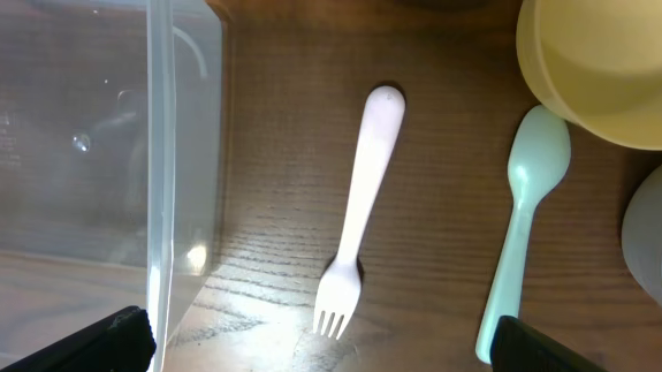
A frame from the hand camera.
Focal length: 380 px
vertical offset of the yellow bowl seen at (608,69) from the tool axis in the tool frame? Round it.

up: 6 cm

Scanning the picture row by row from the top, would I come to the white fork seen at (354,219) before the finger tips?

yes

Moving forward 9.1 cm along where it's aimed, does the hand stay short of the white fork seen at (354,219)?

yes

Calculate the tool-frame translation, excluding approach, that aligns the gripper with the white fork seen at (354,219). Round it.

right: 2 cm and down: 3 cm

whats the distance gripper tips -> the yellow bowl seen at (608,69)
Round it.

22 cm

